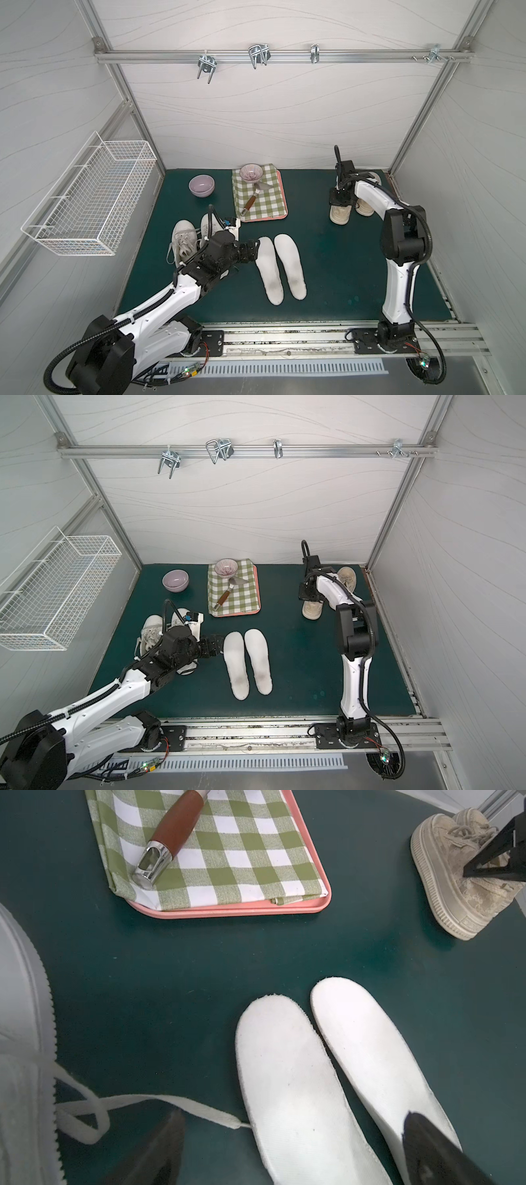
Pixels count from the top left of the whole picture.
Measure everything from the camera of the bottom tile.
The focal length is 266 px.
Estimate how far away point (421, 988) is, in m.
0.332
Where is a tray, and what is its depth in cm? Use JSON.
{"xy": [231, 912], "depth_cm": 24.8}
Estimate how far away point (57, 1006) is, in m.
0.174
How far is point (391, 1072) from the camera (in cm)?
24.2
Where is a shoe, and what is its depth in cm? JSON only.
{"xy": [445, 889], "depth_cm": 39.8}
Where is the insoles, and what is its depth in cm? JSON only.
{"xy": [289, 1098], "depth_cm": 19.7}
